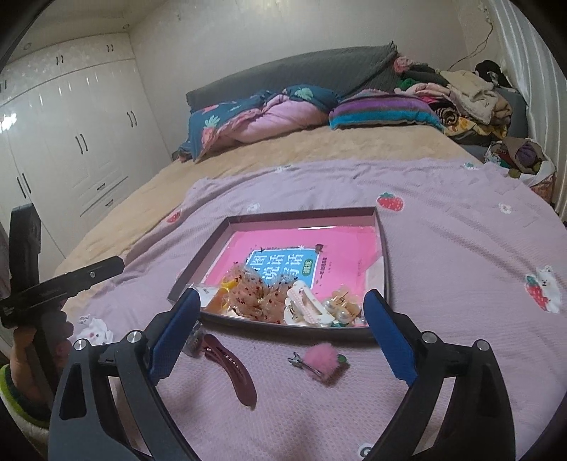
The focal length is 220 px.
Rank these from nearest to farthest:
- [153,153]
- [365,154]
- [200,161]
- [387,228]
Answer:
[387,228], [365,154], [200,161], [153,153]

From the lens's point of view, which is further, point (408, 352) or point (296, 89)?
point (296, 89)

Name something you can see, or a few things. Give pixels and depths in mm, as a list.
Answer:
- crinkled sheer peach scrunchie (249, 292): 272 mm
- fluffy pink pompom clip (320, 357): 185 mm
- folded quilt (262, 114): 1193 mm
- striped cushion (382, 114): 903 mm

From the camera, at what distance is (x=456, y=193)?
36.0cm

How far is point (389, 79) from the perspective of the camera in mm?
1369

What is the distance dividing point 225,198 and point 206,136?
0.843 metres

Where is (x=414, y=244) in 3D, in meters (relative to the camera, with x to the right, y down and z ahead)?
(0.209, 0.019, 0.296)

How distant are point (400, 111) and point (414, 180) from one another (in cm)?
71.2

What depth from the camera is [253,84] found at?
172.4cm

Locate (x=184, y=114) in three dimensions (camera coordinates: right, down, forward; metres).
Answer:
(-1.192, -1.453, 2.193)

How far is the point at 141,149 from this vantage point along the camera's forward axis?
84.52 inches

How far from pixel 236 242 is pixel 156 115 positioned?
2874 millimetres

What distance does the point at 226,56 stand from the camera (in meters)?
1.686

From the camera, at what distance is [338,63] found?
4.746ft

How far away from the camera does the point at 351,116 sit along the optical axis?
979mm

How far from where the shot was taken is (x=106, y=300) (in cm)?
36.7

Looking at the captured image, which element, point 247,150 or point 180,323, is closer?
point 180,323

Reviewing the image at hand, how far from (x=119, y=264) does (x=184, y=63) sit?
2736 millimetres
